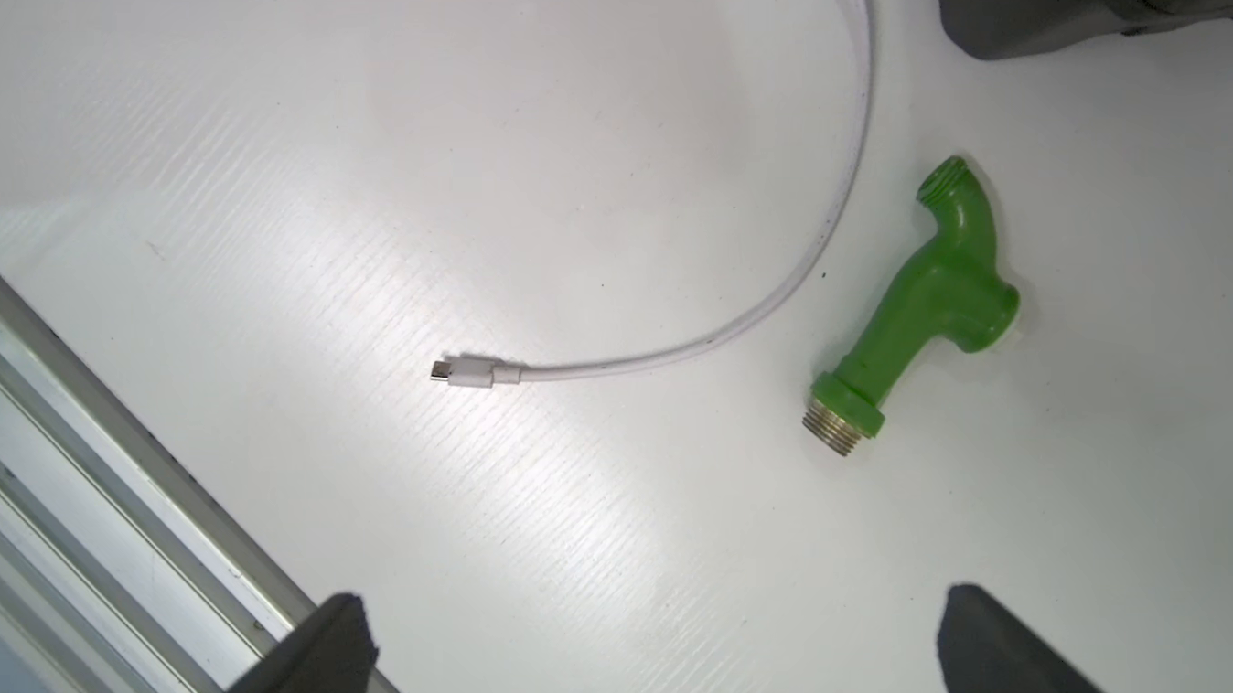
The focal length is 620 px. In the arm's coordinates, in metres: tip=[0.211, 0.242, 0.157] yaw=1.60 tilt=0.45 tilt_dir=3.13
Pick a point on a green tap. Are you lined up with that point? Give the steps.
Green tap: pixel (918, 300)
Going straight down, the gripper lands at: (646, 413)
Gap right in the image ≈ 0.096 m
Gap up in the image ≈ 0.042 m
Image right, in the arm's axes = (cos(yaw), sin(yaw)) = (cos(1.60), sin(1.60)) = (-0.029, 1.000)
Image up, in the arm's axes = (-sin(yaw), cos(yaw)) = (-1.000, -0.029)
Move = gap right · image right + gap up · image up = 0.096 · (-0.029, 1.000) + 0.042 · (-1.000, -0.029) = (-0.045, 0.095) m
Goal = tip + move = (0.211, 0.242) + (-0.045, 0.095) = (0.166, 0.337) m
Distance to move = √((-0.045)² + 0.095²) = 0.105 m
Lined up (within 0.02 m)? 0.105 ≥ 0.02, so no
